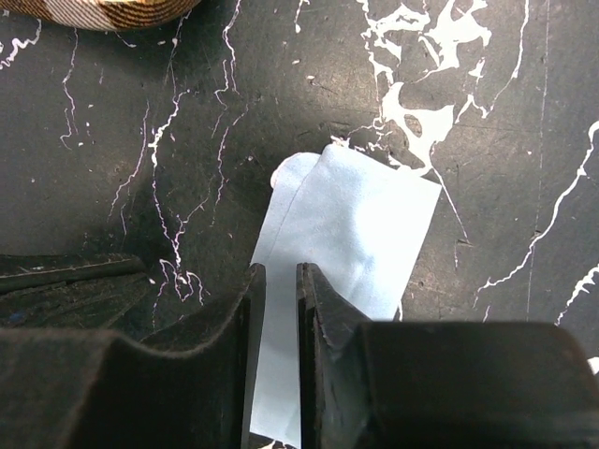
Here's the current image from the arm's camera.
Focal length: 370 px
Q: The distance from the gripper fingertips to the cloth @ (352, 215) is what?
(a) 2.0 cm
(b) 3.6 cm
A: (b) 3.6 cm
